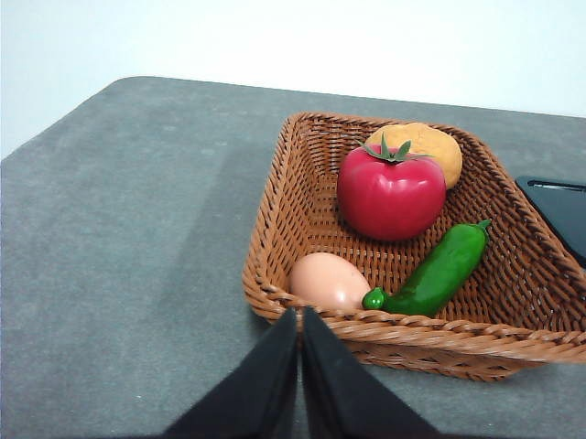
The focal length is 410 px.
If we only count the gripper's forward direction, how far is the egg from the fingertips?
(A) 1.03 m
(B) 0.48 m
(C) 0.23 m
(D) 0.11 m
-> (D) 0.11 m
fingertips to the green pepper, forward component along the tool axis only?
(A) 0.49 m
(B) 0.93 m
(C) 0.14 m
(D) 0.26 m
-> (C) 0.14 m
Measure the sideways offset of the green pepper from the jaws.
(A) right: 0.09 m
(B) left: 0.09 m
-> (A) right: 0.09 m
